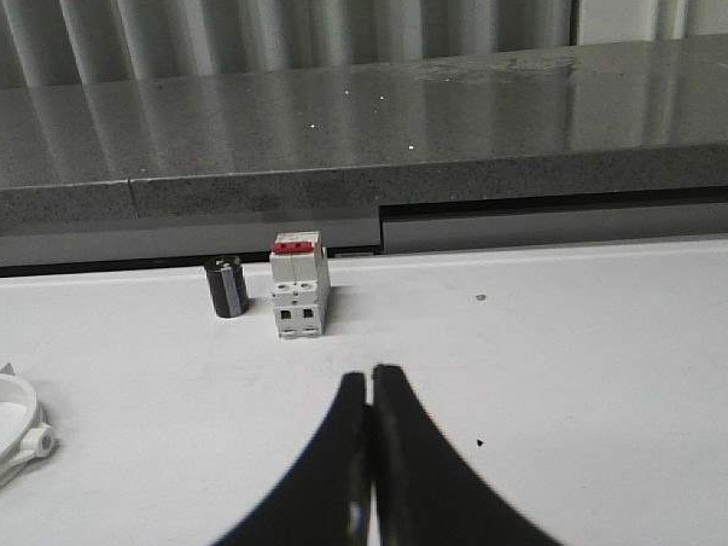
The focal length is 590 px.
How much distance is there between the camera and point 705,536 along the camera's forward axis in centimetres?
29.1

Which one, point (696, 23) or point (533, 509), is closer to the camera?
point (533, 509)

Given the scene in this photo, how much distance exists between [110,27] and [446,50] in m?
0.621

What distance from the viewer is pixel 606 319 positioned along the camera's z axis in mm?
458

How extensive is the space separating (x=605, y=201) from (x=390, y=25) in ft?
2.107

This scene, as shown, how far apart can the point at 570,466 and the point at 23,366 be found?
0.404 metres

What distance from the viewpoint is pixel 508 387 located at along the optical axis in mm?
399

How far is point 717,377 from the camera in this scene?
0.390 m

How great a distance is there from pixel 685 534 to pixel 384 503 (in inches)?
10.57

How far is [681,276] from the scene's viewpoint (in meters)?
0.503

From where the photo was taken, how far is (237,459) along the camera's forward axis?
1.195ft

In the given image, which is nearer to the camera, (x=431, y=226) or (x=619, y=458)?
(x=619, y=458)

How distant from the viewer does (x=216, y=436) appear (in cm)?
38.3

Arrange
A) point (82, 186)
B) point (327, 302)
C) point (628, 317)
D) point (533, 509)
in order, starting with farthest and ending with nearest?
1. point (82, 186)
2. point (327, 302)
3. point (628, 317)
4. point (533, 509)

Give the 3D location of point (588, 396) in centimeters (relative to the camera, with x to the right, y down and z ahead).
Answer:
(14.3, 7.9, 38.4)

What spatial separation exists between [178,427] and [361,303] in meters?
0.181

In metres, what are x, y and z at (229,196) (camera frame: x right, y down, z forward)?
(-0.127, -0.073, 0.562)

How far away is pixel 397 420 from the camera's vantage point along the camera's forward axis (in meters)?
0.092

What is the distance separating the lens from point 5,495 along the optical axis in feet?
1.167

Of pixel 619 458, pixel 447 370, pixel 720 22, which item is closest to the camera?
pixel 619 458

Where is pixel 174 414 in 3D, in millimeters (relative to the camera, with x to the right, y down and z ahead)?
(-127, 95, 405)

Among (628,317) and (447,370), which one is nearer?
(447,370)

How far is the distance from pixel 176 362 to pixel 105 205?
208mm
